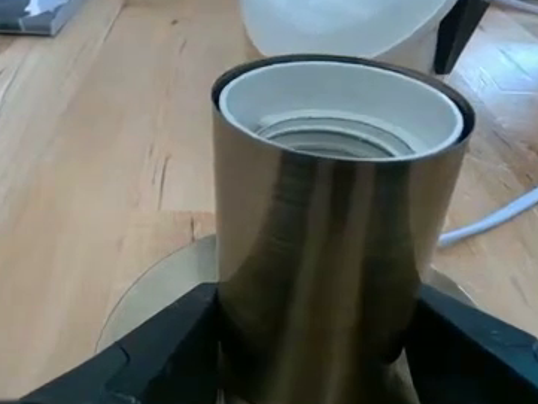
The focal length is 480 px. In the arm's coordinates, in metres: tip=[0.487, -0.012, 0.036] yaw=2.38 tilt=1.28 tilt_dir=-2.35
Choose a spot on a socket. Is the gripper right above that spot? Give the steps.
Socket: at (333, 231)
Going straight down, the gripper lands at: (318, 305)
Gap right in the picture ~ -0.003 m
Gap up in the picture ~ -0.018 m (as if seen from straight overhead; perspective puts the point's pixel above the landing spot)
Picture right, in the arm's axes = (cos(yaw), sin(yaw)) = (cos(2.38), sin(2.38)) = (-0.724, 0.690)
Picture up, in the arm's axes = (-sin(yaw), cos(yaw)) = (-0.690, -0.724)
Move = gap right * picture right + gap up * picture up = -0.003 * (-0.724, 0.690) + (-0.018) * (-0.690, -0.724) = (0.015, 0.011) m
Target = tip + move = (0.487, -0.012) + (0.015, 0.011) = (0.502, -0.001) m
Distance to move = sqrt(0.015**2 + 0.011**2) = 0.019 m
Lined up (within 0.02 m)? 0.019 < 0.02, so yes
